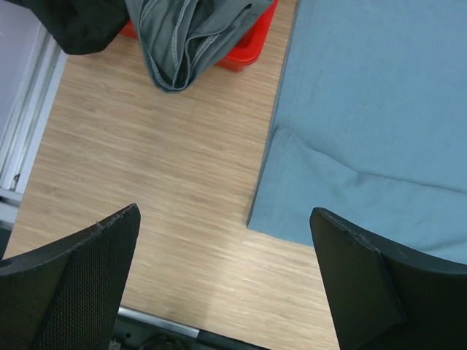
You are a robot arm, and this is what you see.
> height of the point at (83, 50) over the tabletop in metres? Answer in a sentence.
Its height is 0.092 m.
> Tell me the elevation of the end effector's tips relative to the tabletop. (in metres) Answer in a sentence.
The drop is 0.206 m.
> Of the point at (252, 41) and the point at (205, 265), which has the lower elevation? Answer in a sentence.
The point at (205, 265) is lower.
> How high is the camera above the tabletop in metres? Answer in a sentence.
It's 0.356 m up.
